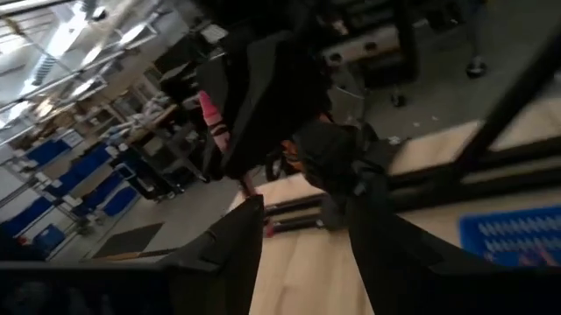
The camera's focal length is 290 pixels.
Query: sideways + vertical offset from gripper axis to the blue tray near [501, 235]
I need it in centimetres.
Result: 22.6cm to the right and 12.5cm down
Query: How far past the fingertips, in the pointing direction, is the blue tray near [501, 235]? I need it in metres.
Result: 0.162m
